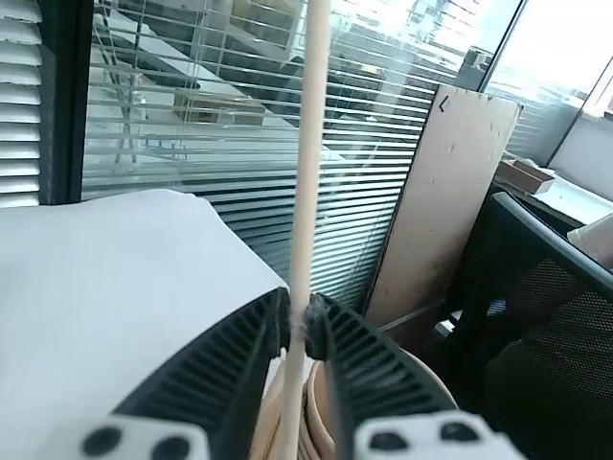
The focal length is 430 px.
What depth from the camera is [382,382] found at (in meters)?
0.093

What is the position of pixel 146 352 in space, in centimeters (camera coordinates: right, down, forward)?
(-15.5, 11.1, 39.6)

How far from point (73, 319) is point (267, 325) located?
361mm

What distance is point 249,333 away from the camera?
0.358ft

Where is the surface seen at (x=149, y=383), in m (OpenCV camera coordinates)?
(-0.034, 0.032, 0.090)

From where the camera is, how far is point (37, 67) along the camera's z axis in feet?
1.702

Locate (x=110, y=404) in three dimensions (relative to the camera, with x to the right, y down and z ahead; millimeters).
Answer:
(-163, 139, 346)

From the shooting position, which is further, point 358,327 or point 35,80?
point 35,80

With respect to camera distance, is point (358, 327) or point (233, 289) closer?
point (358, 327)

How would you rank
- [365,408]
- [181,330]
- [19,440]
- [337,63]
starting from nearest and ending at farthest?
[365,408]
[19,440]
[181,330]
[337,63]

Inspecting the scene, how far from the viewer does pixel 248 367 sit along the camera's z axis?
0.322 feet

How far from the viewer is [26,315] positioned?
1.275 feet

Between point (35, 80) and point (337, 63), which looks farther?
point (337, 63)

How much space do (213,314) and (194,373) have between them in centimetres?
38.3

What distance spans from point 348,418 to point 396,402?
1.1 cm

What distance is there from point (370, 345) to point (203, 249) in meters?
0.474

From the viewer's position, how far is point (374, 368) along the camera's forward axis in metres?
0.097

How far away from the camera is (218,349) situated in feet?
0.336

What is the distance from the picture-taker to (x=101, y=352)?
38.2cm

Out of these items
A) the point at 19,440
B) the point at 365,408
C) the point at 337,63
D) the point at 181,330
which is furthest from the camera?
the point at 337,63

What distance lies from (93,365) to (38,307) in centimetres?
8.7

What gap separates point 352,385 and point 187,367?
0.037 metres

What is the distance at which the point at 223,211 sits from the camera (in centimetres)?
84.2
